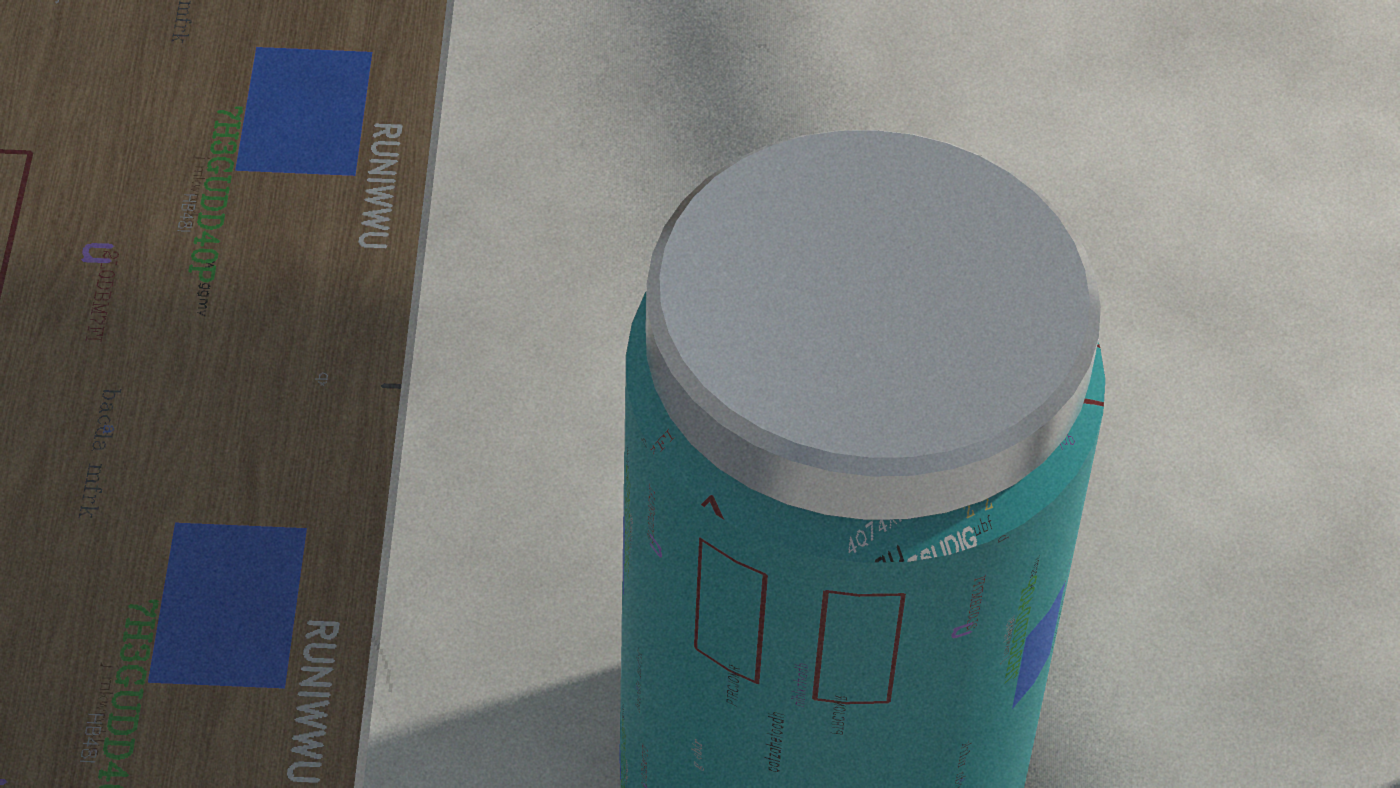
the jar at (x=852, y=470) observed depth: 46.5 cm
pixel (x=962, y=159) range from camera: 50.3 cm
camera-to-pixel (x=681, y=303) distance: 48.3 cm
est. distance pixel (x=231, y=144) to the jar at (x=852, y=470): 121.7 cm
